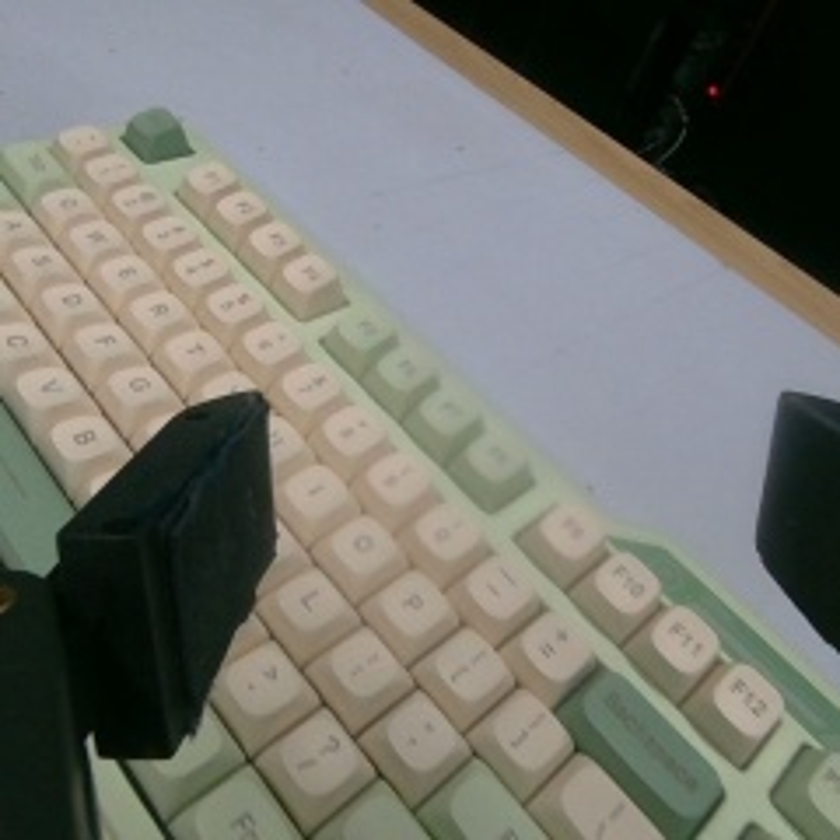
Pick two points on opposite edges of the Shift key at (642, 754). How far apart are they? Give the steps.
Real size ≈ 1.6 cm
Endpoints: (617, 780), (669, 728)
Size in the image = √((669 − 617)² + (780 − 728)²) = 74 px
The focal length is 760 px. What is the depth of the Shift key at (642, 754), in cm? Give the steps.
Depth = focal length × real size ÷ size in the image = 760 × 1.6 ÷ 74 = 16.4 cm
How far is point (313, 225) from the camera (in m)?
0.33
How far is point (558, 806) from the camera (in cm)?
15.5
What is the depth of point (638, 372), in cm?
32.0
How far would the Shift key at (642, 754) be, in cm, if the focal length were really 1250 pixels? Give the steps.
Depth = focal length × real size ÷ size in the image = 1250 × 1.6 ÷ 74 = 27.0 cm
